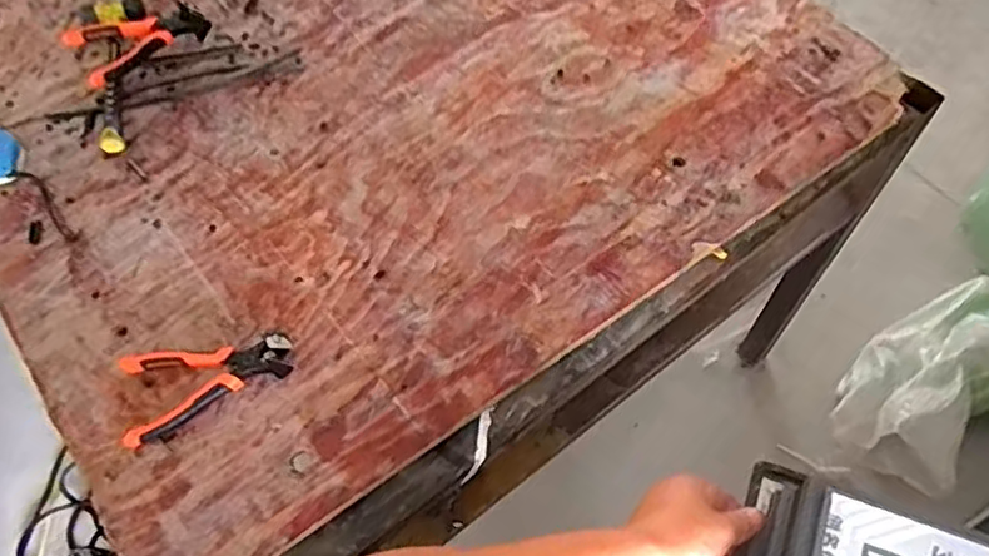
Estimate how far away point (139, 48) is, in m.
0.94
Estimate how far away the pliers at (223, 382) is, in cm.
72.7
